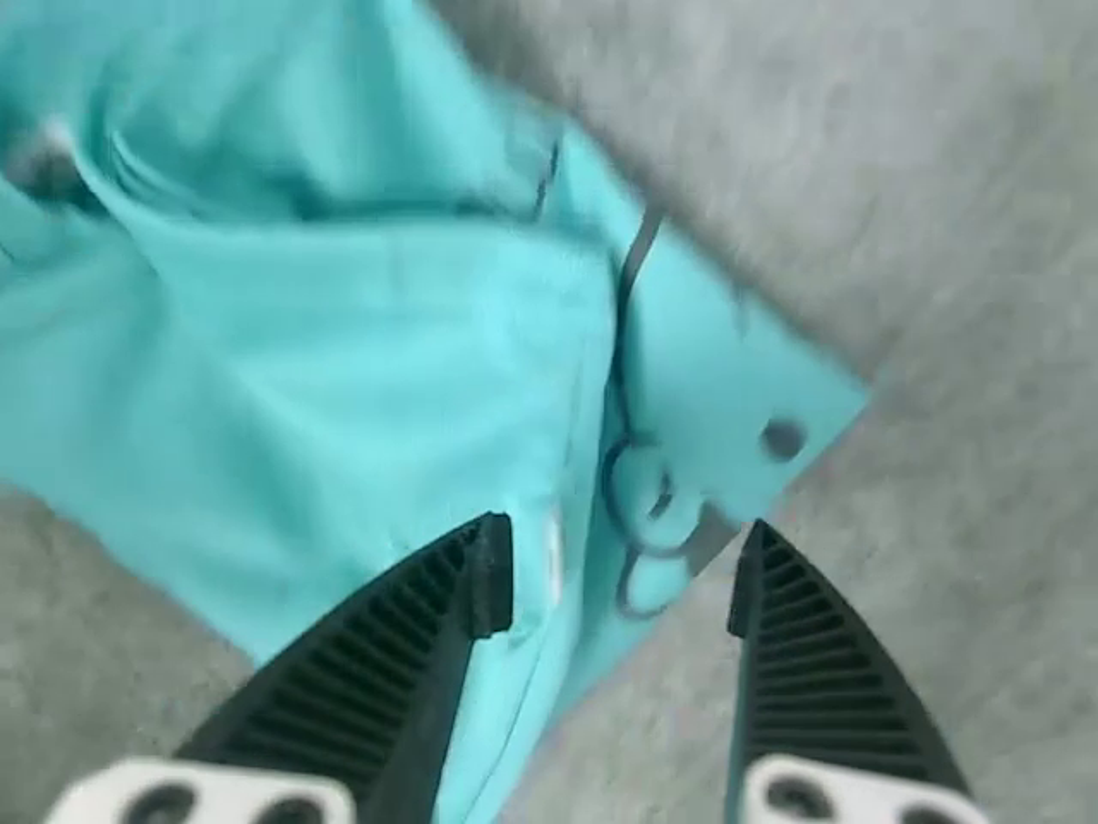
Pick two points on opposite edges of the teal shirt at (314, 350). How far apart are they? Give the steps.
Actual size ≈ 13.4 cm
Endpoints: (138, 572), (521, 91)
Size in the image = √((521 - 138)² + (572 - 91)²) = 615 px
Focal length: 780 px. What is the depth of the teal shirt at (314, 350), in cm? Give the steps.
Depth = focal length × actual size / size in the image = 780 × 13.4 / 615 = 17.0 cm
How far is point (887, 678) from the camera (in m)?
0.090
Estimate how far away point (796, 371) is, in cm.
16.9
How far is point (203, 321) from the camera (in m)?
0.156
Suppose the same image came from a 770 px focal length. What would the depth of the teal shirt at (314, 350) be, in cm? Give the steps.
Depth = focal length × actual size / size in the image = 770 × 13.4 / 615 = 16.8 cm
